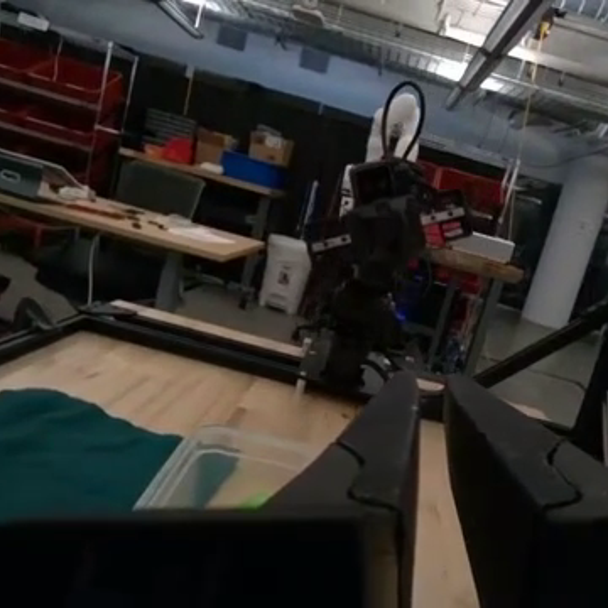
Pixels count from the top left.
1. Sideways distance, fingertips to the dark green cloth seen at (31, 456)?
29 cm left
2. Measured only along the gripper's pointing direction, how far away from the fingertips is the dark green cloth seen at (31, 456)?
27 cm
